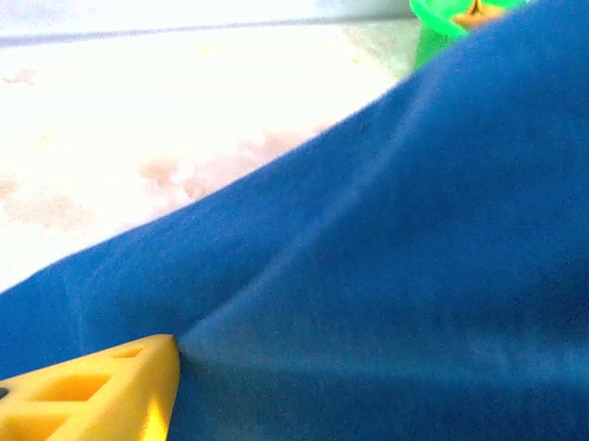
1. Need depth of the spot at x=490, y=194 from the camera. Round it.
7 cm
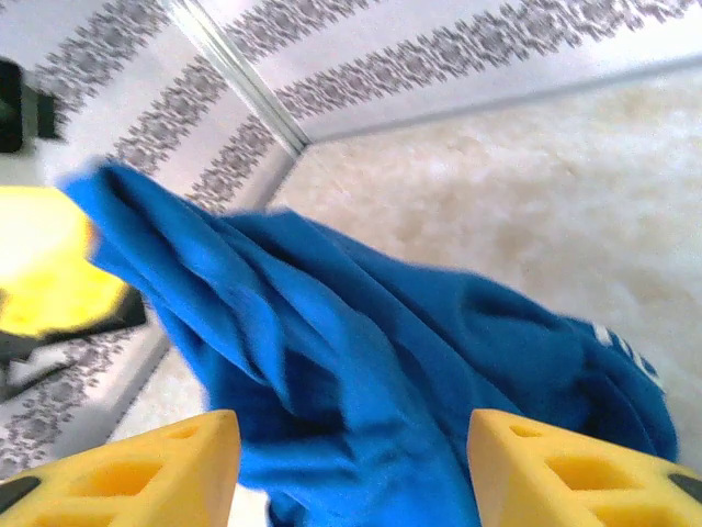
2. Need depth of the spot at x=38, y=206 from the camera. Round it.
13 cm
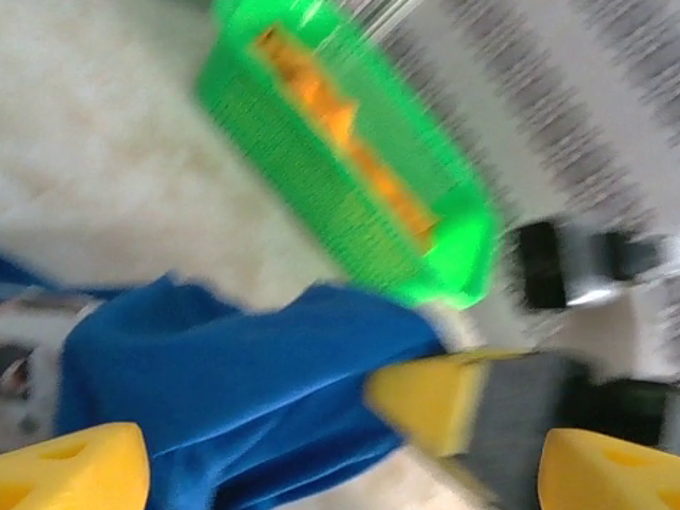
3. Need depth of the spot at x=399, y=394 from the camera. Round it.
20 cm
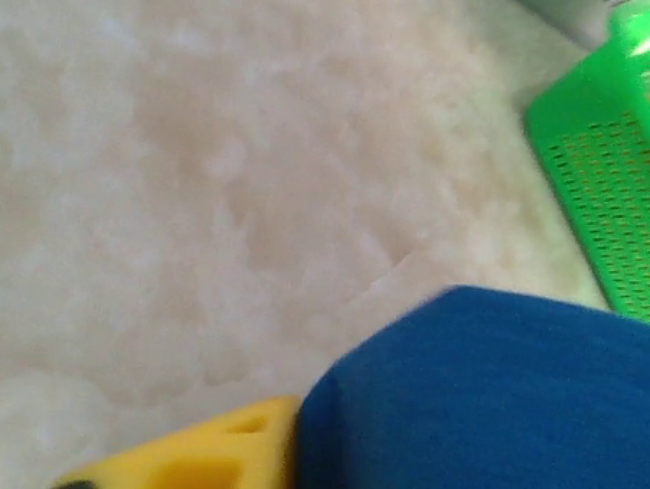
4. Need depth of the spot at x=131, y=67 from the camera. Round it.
22 cm
